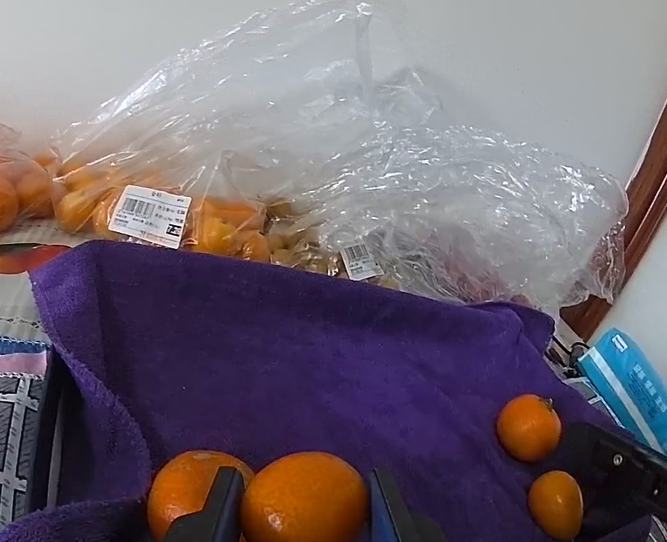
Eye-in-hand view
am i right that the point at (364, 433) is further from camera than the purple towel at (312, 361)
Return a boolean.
false
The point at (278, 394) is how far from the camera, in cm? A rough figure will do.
21 cm
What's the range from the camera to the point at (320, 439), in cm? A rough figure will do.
19 cm
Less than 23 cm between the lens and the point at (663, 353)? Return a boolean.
false
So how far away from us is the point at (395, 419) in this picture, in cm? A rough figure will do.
22 cm
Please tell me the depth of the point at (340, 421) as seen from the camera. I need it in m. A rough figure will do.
0.21 m
